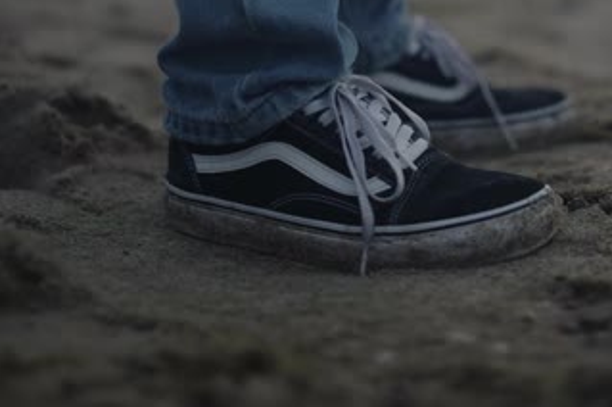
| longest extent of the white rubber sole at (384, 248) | 277 mm. |
